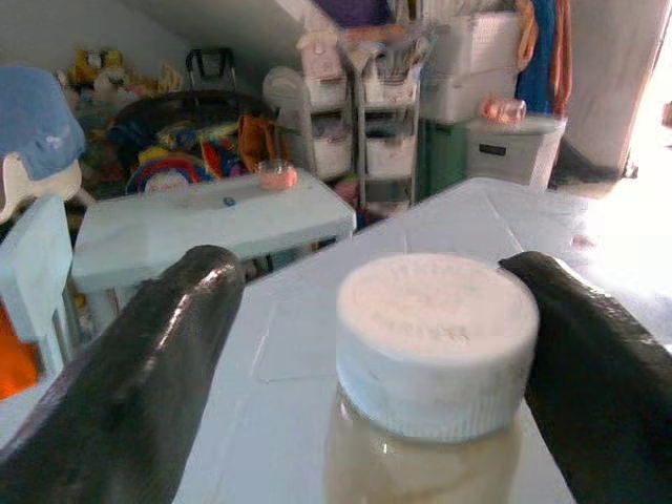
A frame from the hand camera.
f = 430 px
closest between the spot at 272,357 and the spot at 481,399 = The spot at 481,399
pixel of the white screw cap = 437,335
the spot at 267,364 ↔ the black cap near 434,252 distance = Not in the image
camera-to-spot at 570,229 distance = 18 inches
